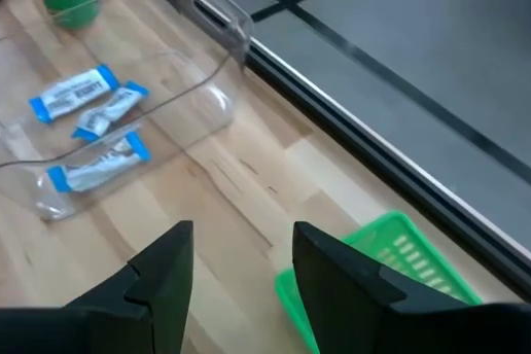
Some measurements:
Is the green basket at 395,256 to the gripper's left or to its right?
Right.
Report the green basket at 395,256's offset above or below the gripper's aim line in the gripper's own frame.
Down 8.8 cm.
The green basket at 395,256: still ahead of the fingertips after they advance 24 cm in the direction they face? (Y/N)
N.
